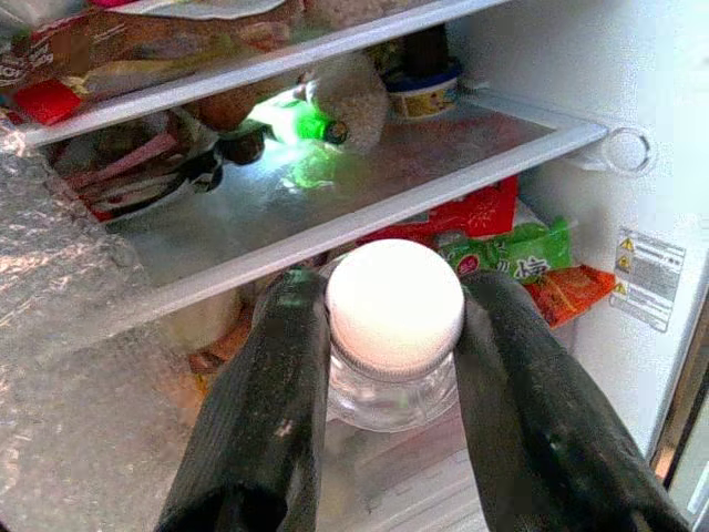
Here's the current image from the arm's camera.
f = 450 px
| depth to the spot at pixel (x=260, y=306) (centimeters) | 8.6 |
| the spot at pixel (x=381, y=428) to the spot at pixel (x=284, y=253) dist (centimeters) | 30.7 |
| measured depth of the spot at pixel (x=492, y=207) (centimeters) | 50.7 |
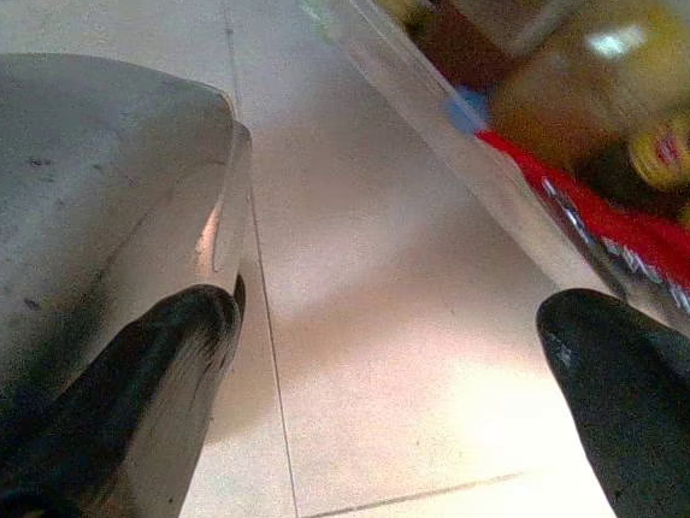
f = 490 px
| depth to the floor tiles seen at (x=361, y=251) (centimeters) | 52.0 |
| the spot at pixel (x=436, y=284) to the floor tiles seen at (x=361, y=251) dist (centimeters) | 8.8 |
| measured depth of the spot at pixel (x=625, y=389) (centimeters) | 7.2 |
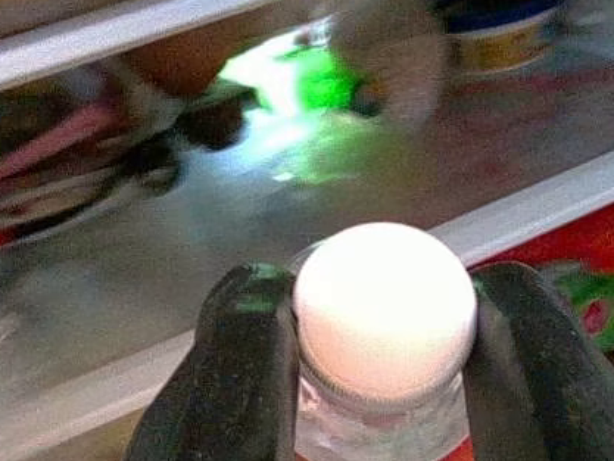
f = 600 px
| depth to the spot at pixel (x=349, y=251) (centimeters) | 9.2 |
| the white cap seen at (x=385, y=304) to the spot at pixel (x=554, y=273) dist (centimeters) | 35.3 |
| measured depth of the white cap seen at (x=385, y=304) (centimeters) | 8.7 |
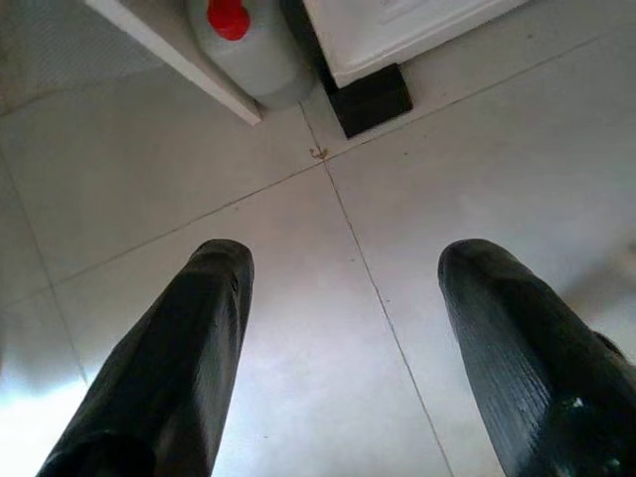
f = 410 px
| depth to the red-capped jug seen at (x=247, y=40) (centimeters) | 46.1 |
| the red-capped jug seen at (x=247, y=40) to the tiled floor seen at (x=397, y=198) dist (centimeters) | 33.0 |
| measured depth of the spot at pixel (x=37, y=159) (centimeters) | 84.1 |
